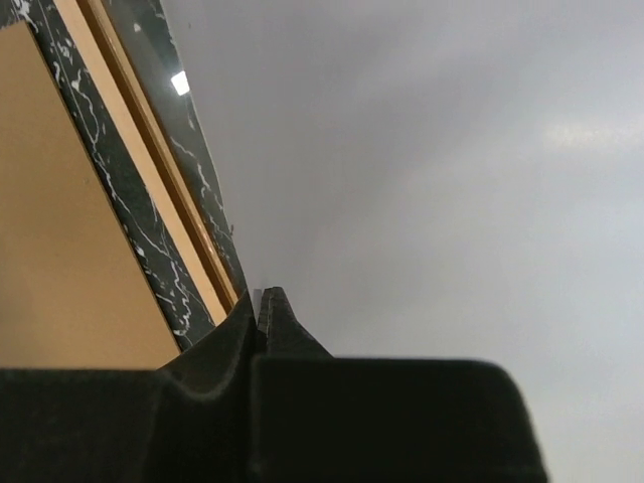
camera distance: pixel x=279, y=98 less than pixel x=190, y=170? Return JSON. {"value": true}
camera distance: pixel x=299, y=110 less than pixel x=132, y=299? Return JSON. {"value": true}
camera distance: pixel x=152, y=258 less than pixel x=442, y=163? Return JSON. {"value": false}
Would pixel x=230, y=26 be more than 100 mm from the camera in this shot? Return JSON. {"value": true}
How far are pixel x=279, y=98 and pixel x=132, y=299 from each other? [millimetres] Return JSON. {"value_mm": 225}
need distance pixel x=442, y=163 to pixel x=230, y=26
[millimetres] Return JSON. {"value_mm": 130}
